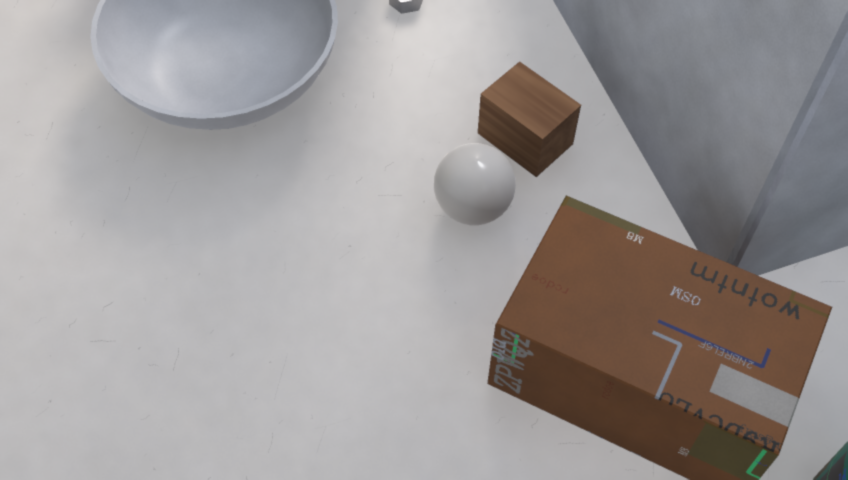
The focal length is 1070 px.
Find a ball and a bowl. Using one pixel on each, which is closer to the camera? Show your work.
Ball: pixel (474, 184), depth ≈ 53.7 cm
Bowl: pixel (212, 56), depth ≈ 62.6 cm
Depths: 53.7 < 62.6
Closer to the camera: ball
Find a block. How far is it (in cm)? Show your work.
Pixel: (528, 118)
Edge pixels: (487, 88), (568, 148)
Size in pixels = √((568 − 487)² + (148 − 88)²) = 101 px
True size ≈ 5.7 cm
Distance from the camera = focal length × true size ÷ size in pixels = 1070 × 5.7 ÷ 101 = 60.4 cm
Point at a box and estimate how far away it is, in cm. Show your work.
Pixel: (656, 346)
Edge pixels: (514, 289), (795, 407)
Size in pixels = √((795 − 514)² + (407 − 289)²) = 305 px
True size ≈ 12.8 cm
Distance from the camera = focal length × true size ÷ size in pixels = 1070 × 12.8 ÷ 305 = 44.9 cm
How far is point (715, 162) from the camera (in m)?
0.515
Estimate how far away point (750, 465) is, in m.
0.456
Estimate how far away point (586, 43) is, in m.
0.626
